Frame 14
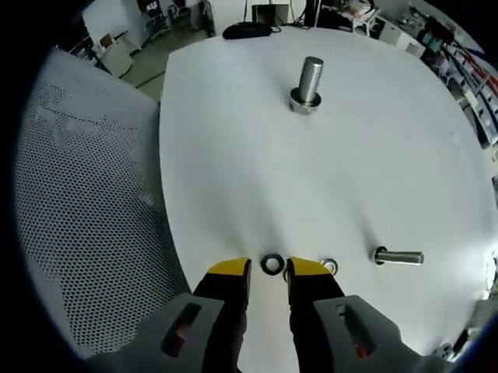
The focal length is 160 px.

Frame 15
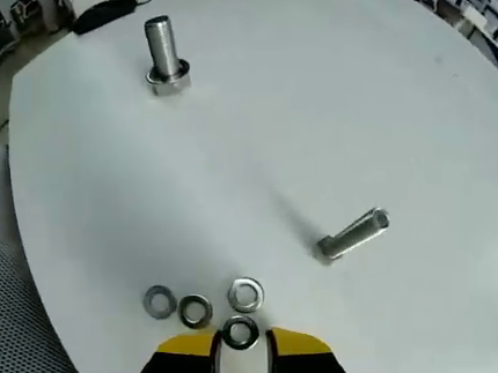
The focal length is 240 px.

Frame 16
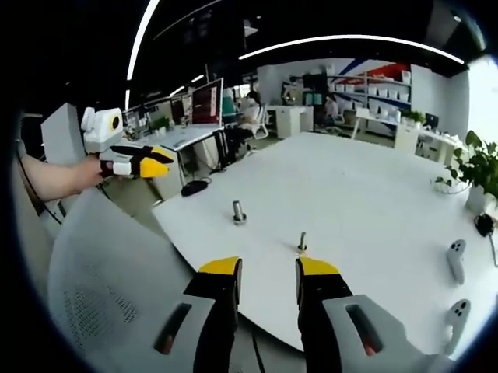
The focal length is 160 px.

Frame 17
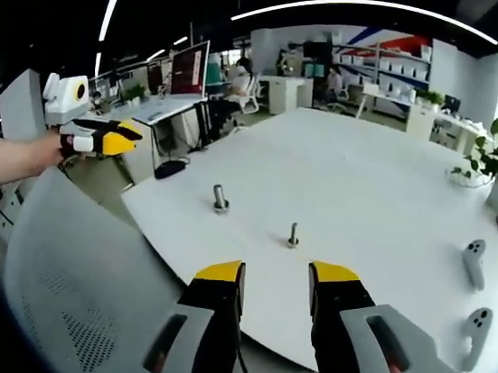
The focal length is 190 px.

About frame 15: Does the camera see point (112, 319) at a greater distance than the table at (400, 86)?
Nope.
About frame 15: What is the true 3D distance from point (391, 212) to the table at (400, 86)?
16.4 centimeters.
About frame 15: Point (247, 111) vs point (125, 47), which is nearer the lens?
Point (247, 111).
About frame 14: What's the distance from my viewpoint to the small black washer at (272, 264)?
12.4 centimeters.
